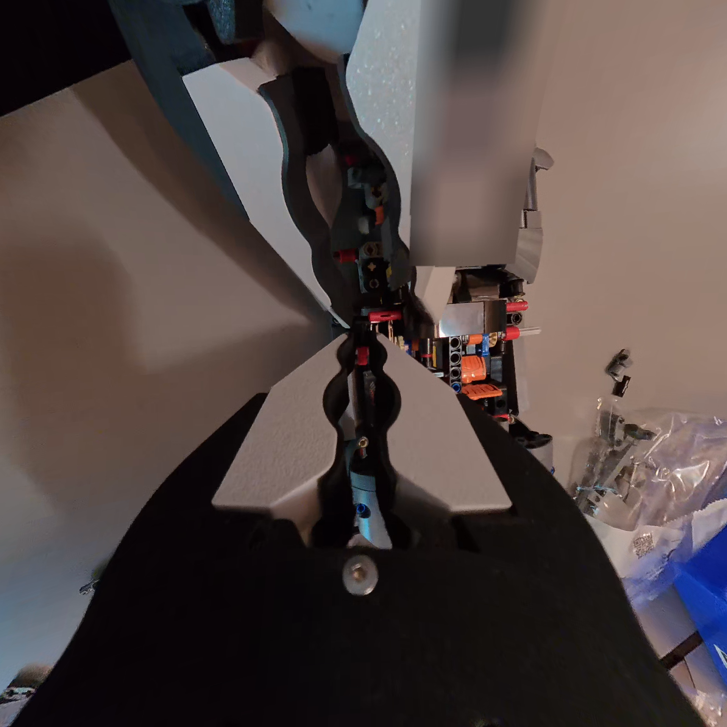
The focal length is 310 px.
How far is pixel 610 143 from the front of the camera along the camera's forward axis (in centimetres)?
19.5

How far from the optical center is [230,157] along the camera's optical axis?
0.10m

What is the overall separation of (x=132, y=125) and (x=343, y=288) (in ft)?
0.41

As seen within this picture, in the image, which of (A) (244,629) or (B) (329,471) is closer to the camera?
(A) (244,629)

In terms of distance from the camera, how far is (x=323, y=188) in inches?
5.16

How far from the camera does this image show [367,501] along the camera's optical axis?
0.15 metres

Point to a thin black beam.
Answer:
[367,393]

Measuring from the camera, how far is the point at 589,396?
22.5 cm

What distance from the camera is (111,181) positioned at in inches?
5.71

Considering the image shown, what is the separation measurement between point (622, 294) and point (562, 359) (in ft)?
0.21

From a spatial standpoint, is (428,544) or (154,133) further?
(154,133)

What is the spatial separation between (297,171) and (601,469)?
272mm

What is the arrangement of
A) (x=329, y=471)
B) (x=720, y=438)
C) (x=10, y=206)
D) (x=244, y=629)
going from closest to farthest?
(x=244, y=629) → (x=329, y=471) → (x=10, y=206) → (x=720, y=438)

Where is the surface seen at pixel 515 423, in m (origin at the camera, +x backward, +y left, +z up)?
(-0.179, -0.089, -0.035)

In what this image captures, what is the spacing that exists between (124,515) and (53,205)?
0.16 meters

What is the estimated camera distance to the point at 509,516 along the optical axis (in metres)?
0.06

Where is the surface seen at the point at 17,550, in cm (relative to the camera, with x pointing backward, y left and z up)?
(-16.3, 18.4, -10.0)

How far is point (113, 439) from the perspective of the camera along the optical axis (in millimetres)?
164
